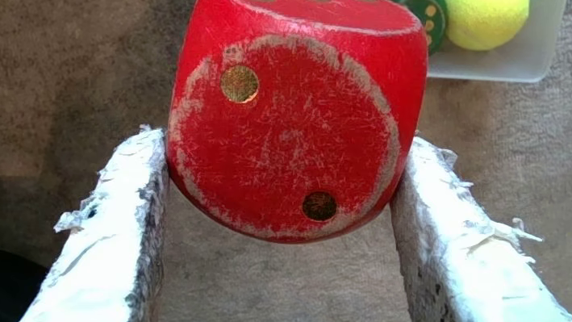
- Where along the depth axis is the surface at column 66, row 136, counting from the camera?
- 18.8 in.
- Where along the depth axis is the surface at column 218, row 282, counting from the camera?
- 21.0 in.
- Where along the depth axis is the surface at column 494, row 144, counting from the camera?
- 20.1 in.
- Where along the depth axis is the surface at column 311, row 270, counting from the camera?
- 21.2 in.
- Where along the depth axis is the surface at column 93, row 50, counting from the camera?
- 17.9 in.
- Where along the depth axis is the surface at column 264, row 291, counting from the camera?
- 21.3 in.
